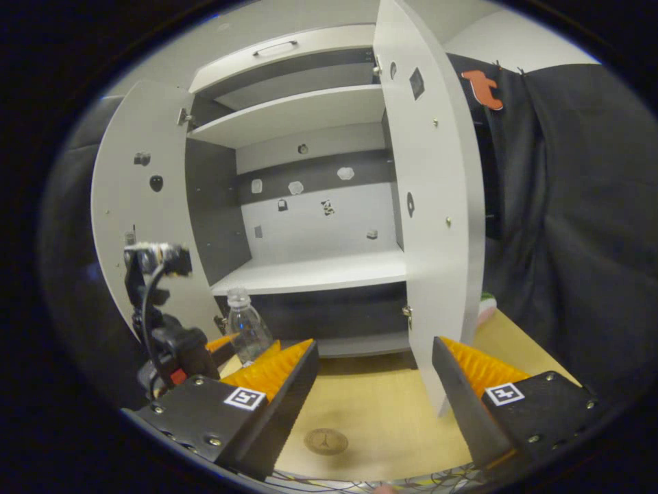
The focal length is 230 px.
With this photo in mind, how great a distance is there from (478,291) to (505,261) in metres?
0.799

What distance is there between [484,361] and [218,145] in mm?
787

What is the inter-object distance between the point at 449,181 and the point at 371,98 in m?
0.439

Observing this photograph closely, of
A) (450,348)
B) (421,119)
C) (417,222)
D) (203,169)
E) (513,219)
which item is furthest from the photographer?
(513,219)

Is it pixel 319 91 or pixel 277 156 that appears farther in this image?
pixel 277 156

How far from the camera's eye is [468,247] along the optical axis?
13.6 cm

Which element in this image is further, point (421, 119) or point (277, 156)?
point (277, 156)

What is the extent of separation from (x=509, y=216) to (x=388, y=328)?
65.9 centimetres

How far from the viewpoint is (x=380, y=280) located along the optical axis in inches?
16.50

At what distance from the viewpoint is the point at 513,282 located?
695mm

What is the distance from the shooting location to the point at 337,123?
0.588 m

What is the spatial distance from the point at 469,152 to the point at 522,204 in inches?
32.02

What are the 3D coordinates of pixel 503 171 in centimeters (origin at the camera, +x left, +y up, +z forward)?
(-63.7, 34.1, 58.8)

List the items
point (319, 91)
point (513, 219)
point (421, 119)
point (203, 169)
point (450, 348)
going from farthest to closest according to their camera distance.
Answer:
point (513, 219) → point (203, 169) → point (319, 91) → point (421, 119) → point (450, 348)

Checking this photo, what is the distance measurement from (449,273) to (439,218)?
6.1 cm

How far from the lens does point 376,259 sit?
53.2cm

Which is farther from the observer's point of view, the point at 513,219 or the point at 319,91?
the point at 513,219

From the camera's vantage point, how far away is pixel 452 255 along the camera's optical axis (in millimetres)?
169

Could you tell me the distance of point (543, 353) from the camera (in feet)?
0.996

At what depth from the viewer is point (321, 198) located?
0.673 meters

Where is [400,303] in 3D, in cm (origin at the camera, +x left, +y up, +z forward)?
(-22.3, -20.6, 65.2)

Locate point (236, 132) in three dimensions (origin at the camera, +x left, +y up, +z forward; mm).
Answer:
(285, 364, 510)

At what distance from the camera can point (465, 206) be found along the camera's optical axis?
0.131 metres
